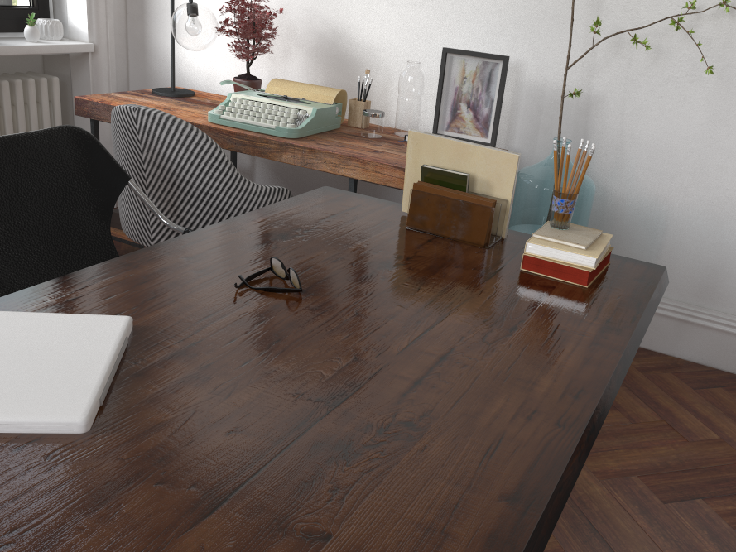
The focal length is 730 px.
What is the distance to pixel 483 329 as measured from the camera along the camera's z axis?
4.50ft

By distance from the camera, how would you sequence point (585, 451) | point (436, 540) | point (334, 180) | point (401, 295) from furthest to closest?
point (334, 180)
point (401, 295)
point (585, 451)
point (436, 540)

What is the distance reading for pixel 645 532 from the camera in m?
2.03

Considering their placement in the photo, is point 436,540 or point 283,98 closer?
point 436,540

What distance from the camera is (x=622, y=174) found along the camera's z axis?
2994mm

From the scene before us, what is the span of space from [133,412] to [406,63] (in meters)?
2.61

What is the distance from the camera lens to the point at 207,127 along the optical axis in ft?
9.70

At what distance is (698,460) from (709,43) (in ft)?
4.98

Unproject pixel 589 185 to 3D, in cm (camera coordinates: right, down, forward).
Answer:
(84, -34, 276)

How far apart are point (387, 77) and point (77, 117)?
180cm

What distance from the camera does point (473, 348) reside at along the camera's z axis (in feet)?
4.24

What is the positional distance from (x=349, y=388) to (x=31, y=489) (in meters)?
0.46

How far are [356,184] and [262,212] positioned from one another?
35.7 inches

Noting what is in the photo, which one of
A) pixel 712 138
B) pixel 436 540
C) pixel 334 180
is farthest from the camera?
pixel 334 180

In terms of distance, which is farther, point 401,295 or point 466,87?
point 466,87

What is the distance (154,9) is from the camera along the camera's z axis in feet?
12.8

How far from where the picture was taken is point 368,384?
1147mm

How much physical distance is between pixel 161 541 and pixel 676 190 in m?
2.65

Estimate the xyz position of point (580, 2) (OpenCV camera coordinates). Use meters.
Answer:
(0.84, -1.08, 2.89)

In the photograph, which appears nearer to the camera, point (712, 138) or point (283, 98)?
point (712, 138)

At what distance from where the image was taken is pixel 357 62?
3.43 m

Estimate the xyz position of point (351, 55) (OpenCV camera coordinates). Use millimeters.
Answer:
(-77, -1029, 3432)

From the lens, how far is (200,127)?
2972 mm
